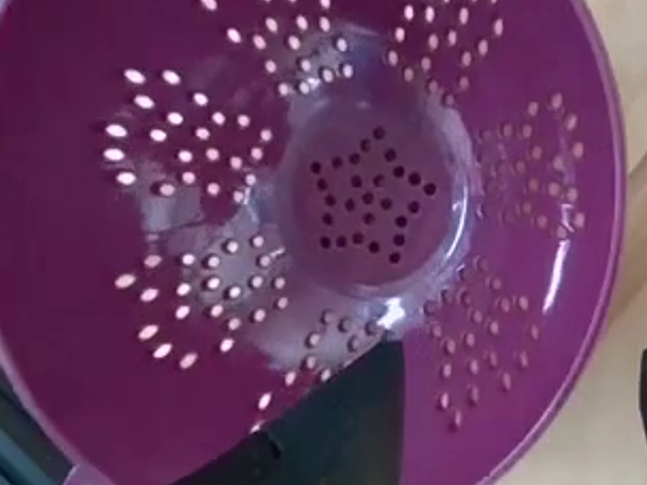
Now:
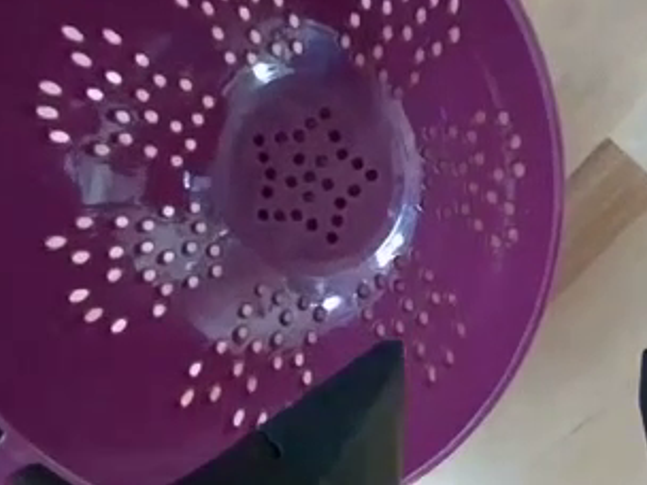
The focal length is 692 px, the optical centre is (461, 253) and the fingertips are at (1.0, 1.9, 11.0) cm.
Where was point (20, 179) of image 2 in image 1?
[88, 222]
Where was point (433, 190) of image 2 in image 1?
[492, 195]
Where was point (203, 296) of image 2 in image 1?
[269, 328]
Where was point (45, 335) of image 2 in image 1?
[117, 370]
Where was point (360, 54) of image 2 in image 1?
[409, 67]
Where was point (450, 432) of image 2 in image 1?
[516, 438]
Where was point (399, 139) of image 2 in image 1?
[454, 149]
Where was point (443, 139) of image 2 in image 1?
[499, 140]
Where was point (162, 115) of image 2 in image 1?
[223, 152]
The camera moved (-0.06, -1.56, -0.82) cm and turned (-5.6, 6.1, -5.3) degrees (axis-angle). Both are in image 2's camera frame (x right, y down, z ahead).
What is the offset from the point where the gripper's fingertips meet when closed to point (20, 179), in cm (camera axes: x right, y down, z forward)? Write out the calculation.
Same point in image 1: (88, 222)
Lens distortion: small
Corrected for the turn = (88, 222) rotated by (5.6, -6.1, 5.3) degrees = (-10, 108)
Disparity in y = 108 - 179 = -71 px
Pixels from centre = 108 - 253 = -145 px
Depth = (focal length * move down - pixels from centre * move ahead) / disparity = (692 * (-1.56) - (-145) * (-0.82)) / (-71) = (-1079.52 - 118.9) / (-71) = -1198.42 / (-71) = 16.9 cm
Right of the camera = (x - centre x) * depth / focal length = (20 - 461) * 16.9 / 692 = -10.8 cm
Down from the camera = (y - centre y) * depth / focal length = (179 - 253) * 16.9 / 692 = -1.8 cm
Offset = (right, down, depth) - fingertips = (-10.8, -1.8, 16.9) - (1.0, 1.9, 11.0) = (-11.8, -3.7, 5.9) cm
Between the fingers? no
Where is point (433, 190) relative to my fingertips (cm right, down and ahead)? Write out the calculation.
Same point in image 1: (492, 195)
Lens distortion: small
Corrected for the turn = (492, 195) rotated by (5.6, -6.1, 5.3) degrees = (427, 126)
Disparity in y = 126 - 190 = -64 px
Pixels from centre = 126 - 253 = -127 px
Depth = (focal length * move down - pixels from centre * move ahead) / disparity = (692 * (-1.56) - (-127) * (-0.82)) / (-64) = (-1079.52 - 104.14) / (-64) = -1183.66 / (-64) = 18.5 cm
Right of the camera = (x - centre x) * depth / focal length = (433 - 461) * 18.5 / 692 = -0.7 cm
Down from the camera = (y - centre y) * depth / focal length = (190 - 253) * 18.5 / 692 = -1.7 cm
Offset = (right, down, depth) - fingertips = (-0.7, -1.7, 18.5) - (1.0, 1.9, 11.0) = (-1.7, -3.6, 7.5) cm
Between the fingers? no
